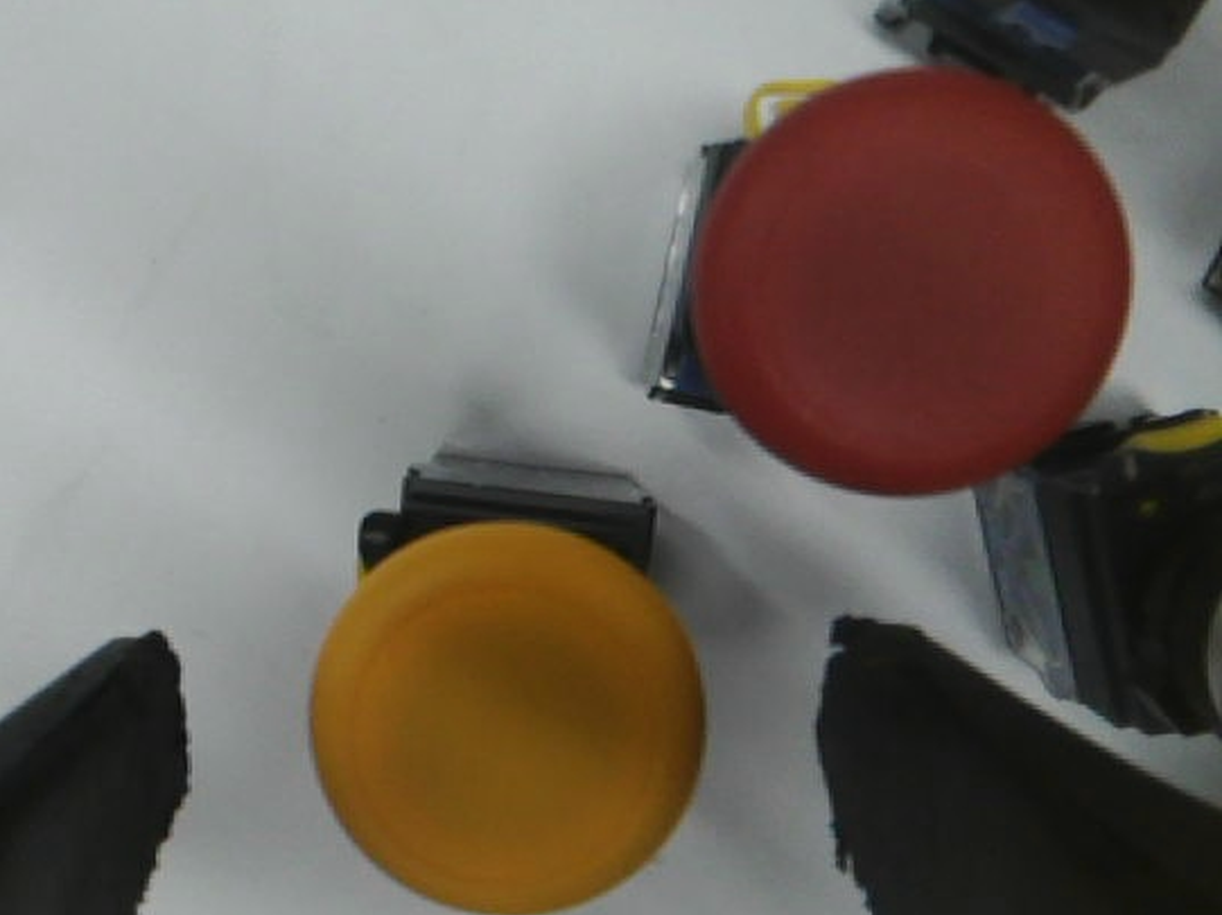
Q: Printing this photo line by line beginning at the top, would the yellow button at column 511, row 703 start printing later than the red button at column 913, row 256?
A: yes
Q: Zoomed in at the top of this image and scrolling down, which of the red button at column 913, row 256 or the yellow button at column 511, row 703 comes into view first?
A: the red button
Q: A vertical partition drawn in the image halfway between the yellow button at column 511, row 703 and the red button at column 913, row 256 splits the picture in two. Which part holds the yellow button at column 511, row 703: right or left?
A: left
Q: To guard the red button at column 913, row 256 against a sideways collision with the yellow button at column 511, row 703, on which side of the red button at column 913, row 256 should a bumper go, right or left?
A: left
